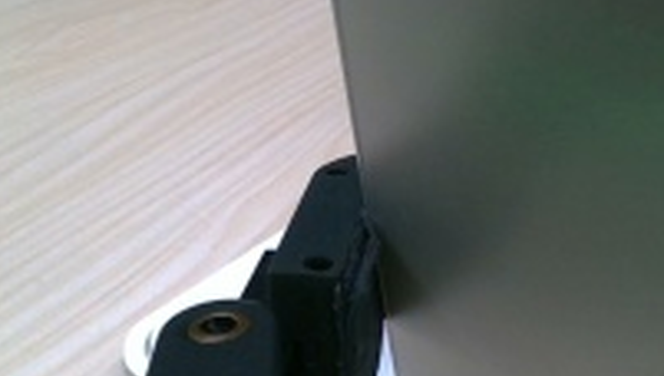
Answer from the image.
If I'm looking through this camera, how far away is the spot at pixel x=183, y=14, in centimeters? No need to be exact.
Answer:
It's 45 cm away.
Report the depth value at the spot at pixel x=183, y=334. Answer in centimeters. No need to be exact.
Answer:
About 8 cm.
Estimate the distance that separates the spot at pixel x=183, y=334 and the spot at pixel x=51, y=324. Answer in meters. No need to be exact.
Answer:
Around 0.21 m, point to point.
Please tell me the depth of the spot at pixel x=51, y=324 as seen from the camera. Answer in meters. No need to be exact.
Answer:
Approximately 0.27 m.
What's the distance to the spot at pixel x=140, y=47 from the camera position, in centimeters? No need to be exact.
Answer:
Around 42 cm.
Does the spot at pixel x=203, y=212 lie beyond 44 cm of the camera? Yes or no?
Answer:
no
